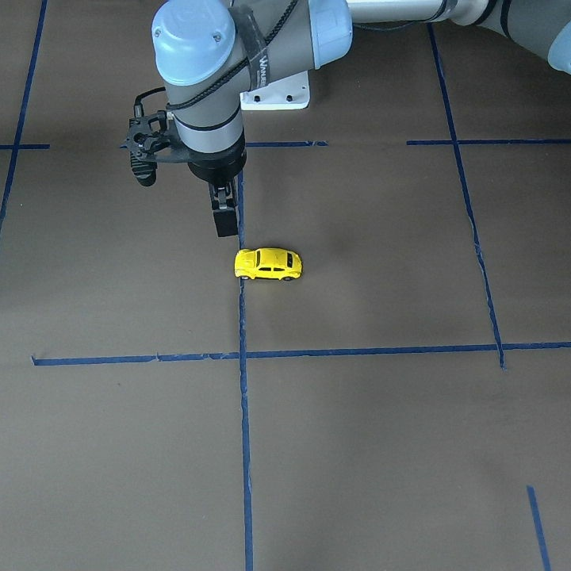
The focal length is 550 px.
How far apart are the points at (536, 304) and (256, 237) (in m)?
0.470
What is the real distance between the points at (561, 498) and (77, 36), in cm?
116.5
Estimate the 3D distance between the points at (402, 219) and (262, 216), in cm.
24.2
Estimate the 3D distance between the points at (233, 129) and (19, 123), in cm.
59.0
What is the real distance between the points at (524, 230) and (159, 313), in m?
0.634
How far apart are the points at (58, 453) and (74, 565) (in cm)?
14.7
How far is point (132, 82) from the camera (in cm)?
104.3
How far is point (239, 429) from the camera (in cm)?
78.6
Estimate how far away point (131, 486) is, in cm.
75.0
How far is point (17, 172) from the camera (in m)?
0.954
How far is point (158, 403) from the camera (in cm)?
79.9
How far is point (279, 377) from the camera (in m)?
0.818
